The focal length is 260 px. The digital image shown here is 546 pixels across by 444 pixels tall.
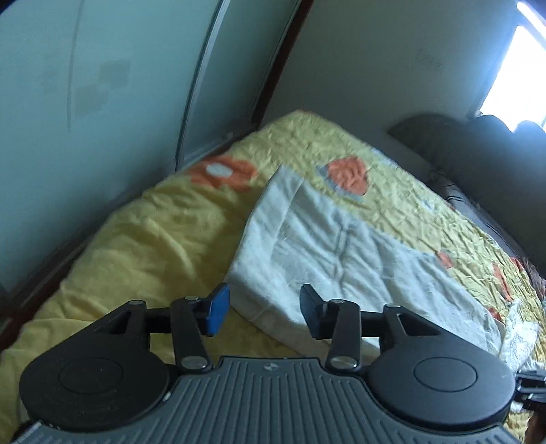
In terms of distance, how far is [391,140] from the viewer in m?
1.313

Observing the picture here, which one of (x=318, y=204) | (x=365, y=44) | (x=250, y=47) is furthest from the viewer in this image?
(x=365, y=44)

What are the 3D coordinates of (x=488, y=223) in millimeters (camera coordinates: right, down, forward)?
(1215, -37, 1046)

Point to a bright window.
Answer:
(518,78)

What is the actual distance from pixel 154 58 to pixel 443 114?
1450 millimetres

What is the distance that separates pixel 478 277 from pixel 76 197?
0.945 metres

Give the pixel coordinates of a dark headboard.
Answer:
[494, 164]

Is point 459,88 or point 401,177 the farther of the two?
point 459,88

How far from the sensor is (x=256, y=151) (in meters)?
0.379

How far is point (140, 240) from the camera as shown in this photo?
7.76 inches

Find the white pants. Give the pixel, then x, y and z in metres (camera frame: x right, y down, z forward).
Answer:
[327,245], at (0.060, 0.017, 0.269)

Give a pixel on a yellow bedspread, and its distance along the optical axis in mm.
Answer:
(153, 239), 200 mm

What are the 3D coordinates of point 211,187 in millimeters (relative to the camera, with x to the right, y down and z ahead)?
(-67, -47, 274)

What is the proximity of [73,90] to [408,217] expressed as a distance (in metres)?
0.700

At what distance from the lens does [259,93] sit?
1357mm

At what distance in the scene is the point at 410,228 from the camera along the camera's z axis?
1.433 ft

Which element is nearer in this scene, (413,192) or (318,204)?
(318,204)

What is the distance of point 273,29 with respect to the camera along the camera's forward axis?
0.950 metres

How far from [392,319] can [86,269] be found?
0.204 m

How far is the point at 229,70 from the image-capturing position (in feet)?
2.798

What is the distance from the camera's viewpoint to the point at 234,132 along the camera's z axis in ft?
4.361
